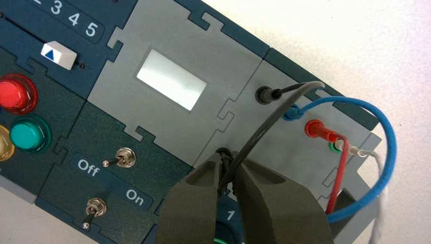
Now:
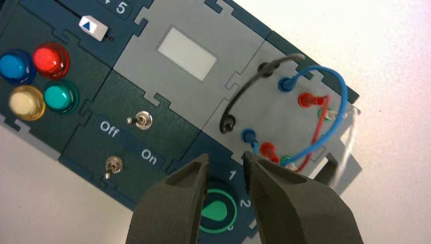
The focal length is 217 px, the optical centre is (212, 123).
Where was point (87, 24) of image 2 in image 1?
[50, 52]
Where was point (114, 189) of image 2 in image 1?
[99, 234]
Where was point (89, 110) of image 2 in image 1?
[63, 147]
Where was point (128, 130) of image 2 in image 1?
[109, 168]
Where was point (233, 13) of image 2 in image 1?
[222, 30]
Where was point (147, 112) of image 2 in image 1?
[129, 148]
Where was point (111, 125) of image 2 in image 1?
[90, 164]
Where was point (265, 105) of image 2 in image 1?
[266, 136]
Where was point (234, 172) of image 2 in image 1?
[232, 211]
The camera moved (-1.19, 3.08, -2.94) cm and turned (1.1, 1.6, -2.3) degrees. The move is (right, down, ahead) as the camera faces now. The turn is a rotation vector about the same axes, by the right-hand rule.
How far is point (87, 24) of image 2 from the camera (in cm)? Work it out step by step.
Same point in image 1: (50, 52)
Lens distortion: small
Corrected for the turn = (50, 52) rotated by (-1.1, -1.6, 2.3) degrees = (44, 48)
Parallax in x = 44 − 87 = -43 px
Pixels from centre = 44 − 212 = -168 px
Depth = (focal length × move right − pixels from centre × move ahead) / parallax = (217 × (-1.19) − (-168) × (-2.94)) / (-43) = (-258.23 − 493.92) / (-43) = -752.15 / (-43) = 17.5 cm
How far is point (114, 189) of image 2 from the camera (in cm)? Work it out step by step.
Same point in image 1: (99, 234)
Lens distortion: small
Corrected for the turn = (99, 234) rotated by (-1.1, -1.6, 2.3) degrees = (85, 236)
Parallax in y = 236 − 189 = 47 px
Pixels from centre = 236 − 123 = 113 px
Depth = (focal length × move down − pixels from centre × move ahead) / parallax = (217 × 3.08 − 113 × (-2.94)) / 47 = (668.36 − (-332.22)) / 47 = 1000.58 / 47 = 21.3 cm
